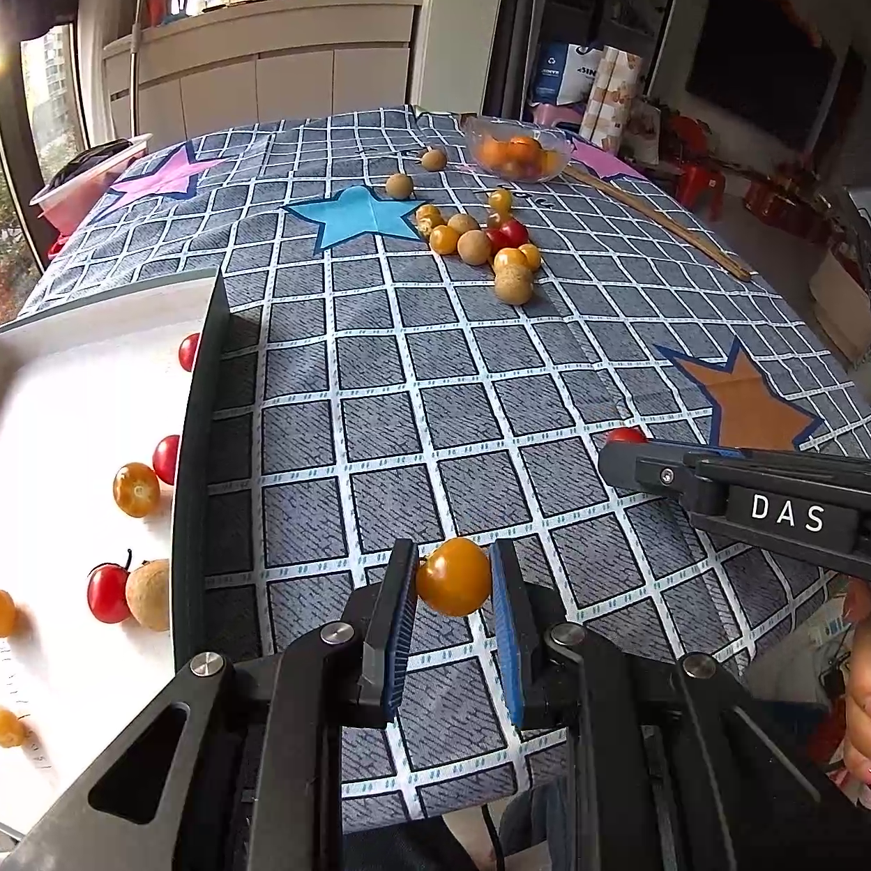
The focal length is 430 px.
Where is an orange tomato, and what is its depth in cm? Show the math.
Position in the image: (455, 576)
Edges: (427, 604), (485, 554)
Size in pixels = √((485 − 427)² + (604 − 554)²) = 77 px
Actual size ≈ 2.1 cm
Distance from the camera = focal length × actual size / size in pixels = 430 × 2.1 / 77 = 11.7 cm
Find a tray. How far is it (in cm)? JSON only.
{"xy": [102, 359], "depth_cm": 19.8}
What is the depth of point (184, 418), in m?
0.14
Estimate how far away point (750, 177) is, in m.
2.24
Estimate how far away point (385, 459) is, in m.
0.19
